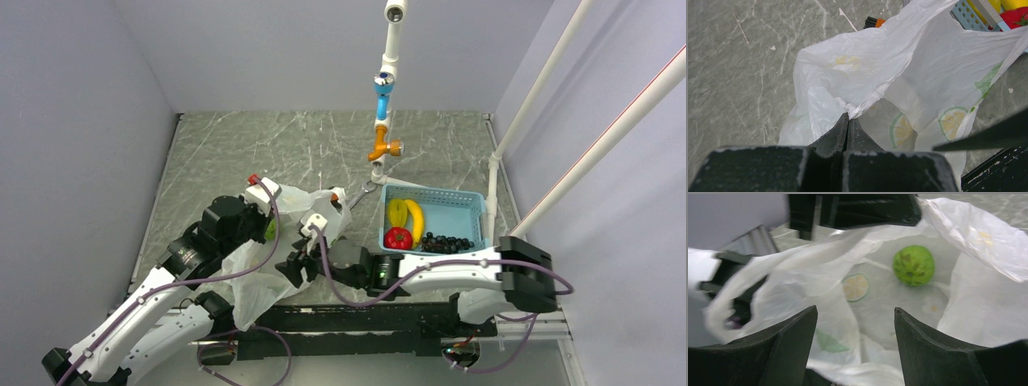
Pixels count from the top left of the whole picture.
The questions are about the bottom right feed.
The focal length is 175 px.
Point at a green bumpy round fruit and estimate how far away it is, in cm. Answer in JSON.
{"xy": [914, 265], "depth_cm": 28.1}
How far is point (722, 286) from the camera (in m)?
0.226
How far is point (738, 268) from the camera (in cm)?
24.1
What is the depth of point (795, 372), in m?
0.105
